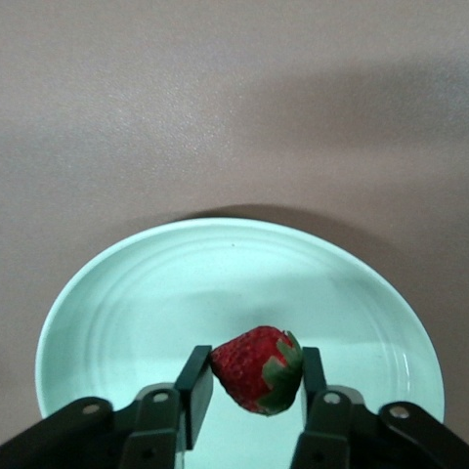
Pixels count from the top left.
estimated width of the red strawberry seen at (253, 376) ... 3.1 centimetres
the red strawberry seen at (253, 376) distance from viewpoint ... 13.2 centimetres
